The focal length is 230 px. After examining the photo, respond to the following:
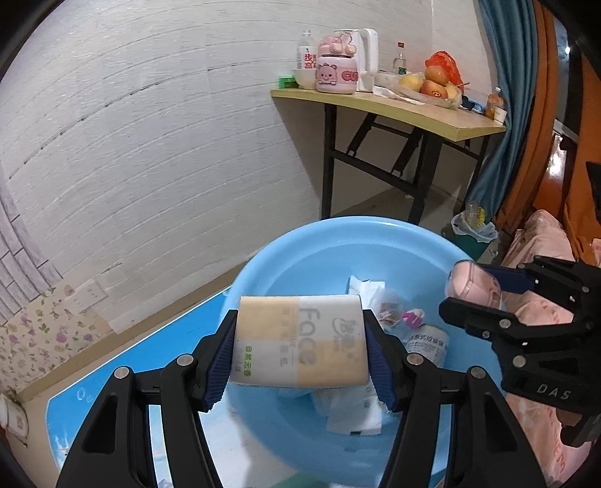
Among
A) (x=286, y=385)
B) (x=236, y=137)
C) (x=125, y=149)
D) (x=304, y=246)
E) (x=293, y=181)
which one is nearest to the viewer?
(x=286, y=385)

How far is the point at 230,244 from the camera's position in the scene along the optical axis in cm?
88.6

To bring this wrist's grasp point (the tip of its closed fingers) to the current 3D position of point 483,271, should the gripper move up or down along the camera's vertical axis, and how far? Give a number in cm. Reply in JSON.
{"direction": "up", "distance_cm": 2.3}

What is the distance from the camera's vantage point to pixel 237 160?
0.70 m

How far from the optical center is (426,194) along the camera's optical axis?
554 millimetres

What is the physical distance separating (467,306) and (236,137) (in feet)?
2.42

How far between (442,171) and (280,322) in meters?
1.70

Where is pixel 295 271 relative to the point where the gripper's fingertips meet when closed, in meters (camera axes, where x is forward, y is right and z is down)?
(0.110, -0.005, -0.017)

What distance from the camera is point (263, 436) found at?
10.4 cm

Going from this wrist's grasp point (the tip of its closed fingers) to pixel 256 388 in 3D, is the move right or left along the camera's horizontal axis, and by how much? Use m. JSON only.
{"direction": "left", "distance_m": 0.030}

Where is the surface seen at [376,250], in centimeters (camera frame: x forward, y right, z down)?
(25.9, 8.9, -0.5)

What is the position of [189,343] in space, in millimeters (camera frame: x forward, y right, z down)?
(248, -136, 110)

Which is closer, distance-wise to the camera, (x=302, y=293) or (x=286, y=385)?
(x=286, y=385)

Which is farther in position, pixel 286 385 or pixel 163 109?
pixel 163 109

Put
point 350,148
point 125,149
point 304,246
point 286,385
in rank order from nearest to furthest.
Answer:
1. point 286,385
2. point 304,246
3. point 125,149
4. point 350,148

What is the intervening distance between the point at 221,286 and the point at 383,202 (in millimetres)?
1107

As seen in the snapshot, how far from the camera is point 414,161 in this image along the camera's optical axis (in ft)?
4.38

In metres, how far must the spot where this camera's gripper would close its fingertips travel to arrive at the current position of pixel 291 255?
0.11

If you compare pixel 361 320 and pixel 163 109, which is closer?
pixel 361 320

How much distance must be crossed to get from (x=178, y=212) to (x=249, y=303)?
27.21 inches

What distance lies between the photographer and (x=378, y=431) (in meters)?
0.16

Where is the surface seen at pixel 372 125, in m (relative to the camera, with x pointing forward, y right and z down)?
(0.662, 0.244, -0.432)

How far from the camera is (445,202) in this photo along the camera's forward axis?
139.5 cm

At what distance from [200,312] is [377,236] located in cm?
24.3

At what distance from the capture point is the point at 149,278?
0.72 meters

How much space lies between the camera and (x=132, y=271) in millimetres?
657

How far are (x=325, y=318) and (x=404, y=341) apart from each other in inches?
5.97
